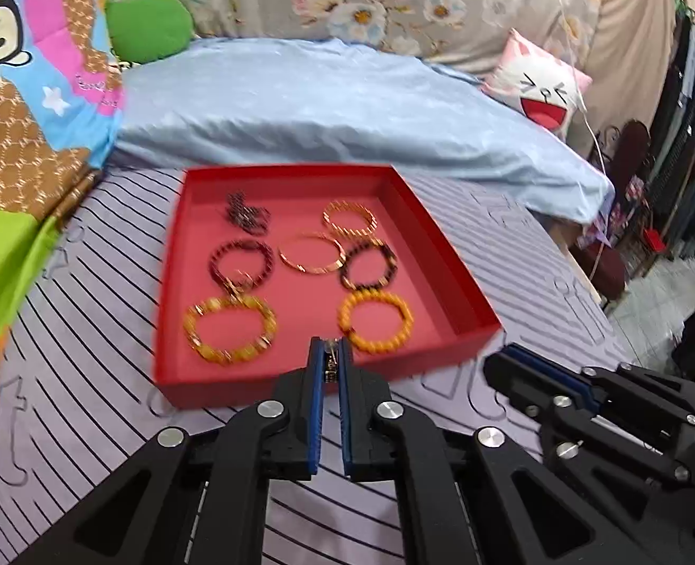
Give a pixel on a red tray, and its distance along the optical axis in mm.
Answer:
(436, 256), 303 mm

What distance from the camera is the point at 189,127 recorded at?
418mm

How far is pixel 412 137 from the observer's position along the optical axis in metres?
0.515

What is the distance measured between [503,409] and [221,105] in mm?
578

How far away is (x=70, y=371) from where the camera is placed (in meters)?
0.181

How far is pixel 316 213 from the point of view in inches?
14.16

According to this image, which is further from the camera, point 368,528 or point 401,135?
point 401,135

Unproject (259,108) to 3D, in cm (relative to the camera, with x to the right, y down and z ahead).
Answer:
(-14.5, -29.1, 47.5)

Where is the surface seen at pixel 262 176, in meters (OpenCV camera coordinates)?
(-0.093, -0.116, 0.335)

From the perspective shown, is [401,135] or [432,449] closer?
[432,449]

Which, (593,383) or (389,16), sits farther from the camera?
(389,16)

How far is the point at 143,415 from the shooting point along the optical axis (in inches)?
7.16

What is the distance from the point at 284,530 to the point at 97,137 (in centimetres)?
53.3

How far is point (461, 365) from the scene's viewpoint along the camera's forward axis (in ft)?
0.849

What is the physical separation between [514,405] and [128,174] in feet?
1.597

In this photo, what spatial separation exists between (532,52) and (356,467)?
1404 millimetres

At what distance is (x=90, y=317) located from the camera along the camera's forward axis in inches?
8.51

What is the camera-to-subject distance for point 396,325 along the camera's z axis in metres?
0.275
